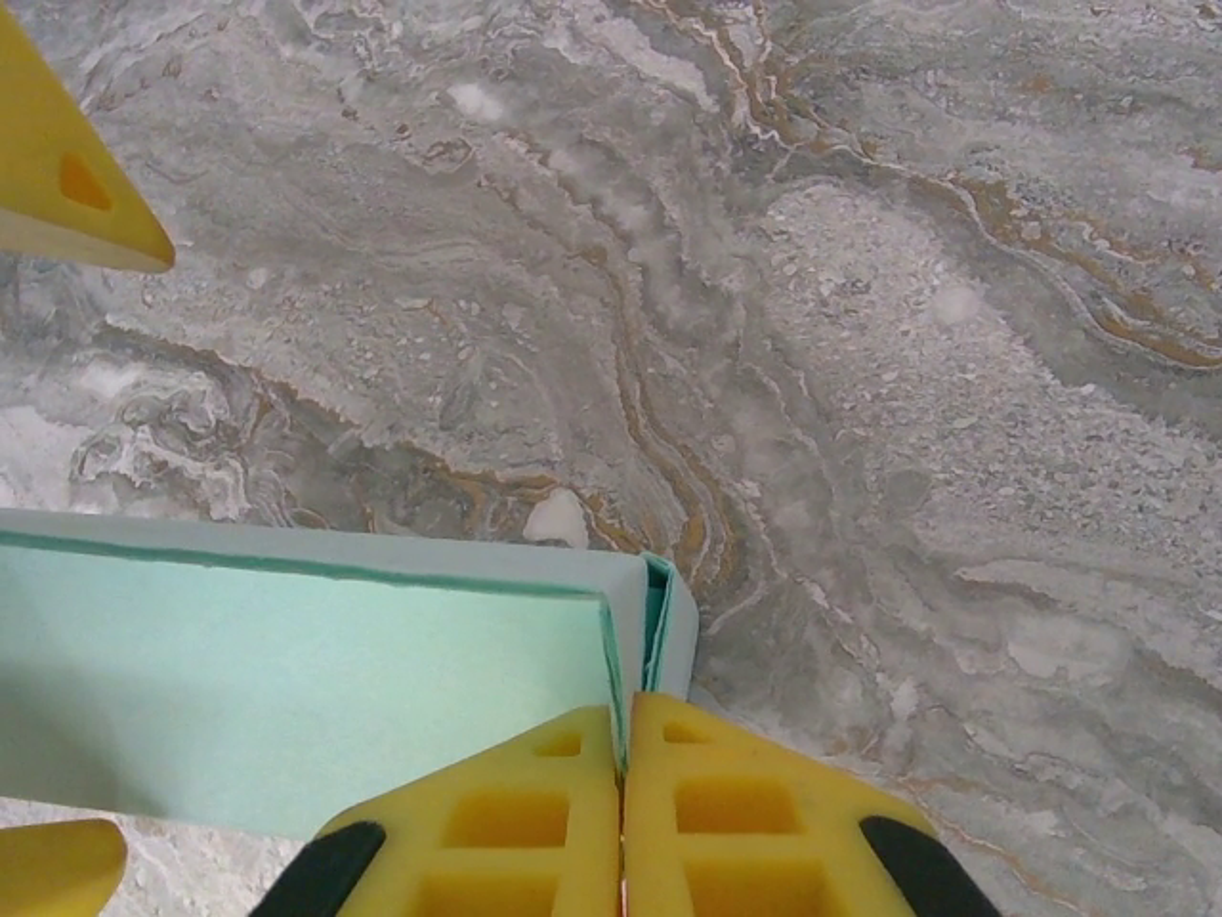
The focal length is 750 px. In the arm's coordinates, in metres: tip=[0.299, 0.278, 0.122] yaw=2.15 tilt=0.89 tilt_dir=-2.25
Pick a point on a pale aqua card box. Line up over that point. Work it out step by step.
Pale aqua card box: at (235, 677)
Spot straight below the gripper: (771, 753)
Error right in the picture ≈ -0.053 m
Error up in the picture ≈ 0.009 m
Picture right, in the arm's axes = (cos(yaw), sin(yaw)) = (cos(2.15), sin(2.15)) = (-0.547, 0.837)
Picture up, in the arm's axes = (-sin(yaw), cos(yaw)) = (-0.837, -0.547)
Move = error right × picture right + error up × picture up = -0.053 × (-0.547, 0.837) + 0.009 × (-0.837, -0.547) = (0.021, -0.049) m
Target = tip + move = (0.299, 0.278) + (0.021, -0.049) = (0.320, 0.229) m
Length of the move = √(0.021² + (-0.049)²) = 0.053 m
Lined up already (within 0.02 m)? 0.053 ≥ 0.02, so no
